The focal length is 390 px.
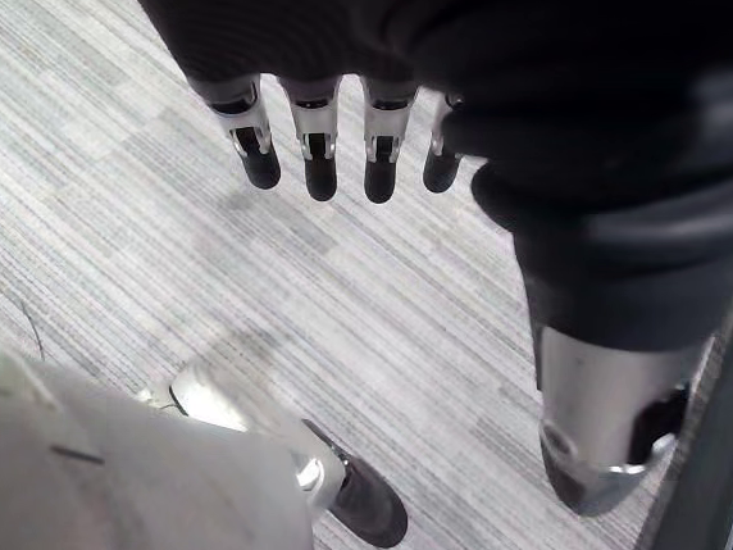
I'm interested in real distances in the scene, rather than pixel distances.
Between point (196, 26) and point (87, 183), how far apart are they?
57.3cm

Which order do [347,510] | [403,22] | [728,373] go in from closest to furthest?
[403,22] < [347,510] < [728,373]

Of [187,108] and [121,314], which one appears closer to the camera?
[121,314]

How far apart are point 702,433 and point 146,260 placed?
2.584 feet

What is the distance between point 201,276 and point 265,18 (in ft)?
1.582

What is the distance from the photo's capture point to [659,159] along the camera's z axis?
0.051 m

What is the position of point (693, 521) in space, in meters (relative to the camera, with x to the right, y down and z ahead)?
(0.382, 0.287, 0.446)

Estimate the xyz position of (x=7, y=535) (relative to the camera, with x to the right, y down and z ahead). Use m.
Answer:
(-0.064, 0.046, 0.066)

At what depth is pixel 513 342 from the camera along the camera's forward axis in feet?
1.813

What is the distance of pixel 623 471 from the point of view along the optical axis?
3.44 inches

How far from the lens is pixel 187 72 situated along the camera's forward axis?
0.102m

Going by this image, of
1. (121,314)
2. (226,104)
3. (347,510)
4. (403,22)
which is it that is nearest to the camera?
(403,22)

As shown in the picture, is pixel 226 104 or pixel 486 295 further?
pixel 486 295

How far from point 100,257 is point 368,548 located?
483 millimetres

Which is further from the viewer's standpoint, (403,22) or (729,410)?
(729,410)

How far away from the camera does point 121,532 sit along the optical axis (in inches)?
3.44

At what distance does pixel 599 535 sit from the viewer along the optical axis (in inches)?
18.68

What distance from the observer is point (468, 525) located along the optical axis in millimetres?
456

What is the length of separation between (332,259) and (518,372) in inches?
11.91

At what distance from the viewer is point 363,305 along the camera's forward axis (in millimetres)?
536

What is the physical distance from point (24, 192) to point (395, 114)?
1.958 ft

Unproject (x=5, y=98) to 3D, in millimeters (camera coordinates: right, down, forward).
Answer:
(-520, -254, 561)

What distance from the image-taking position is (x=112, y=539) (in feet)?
0.277
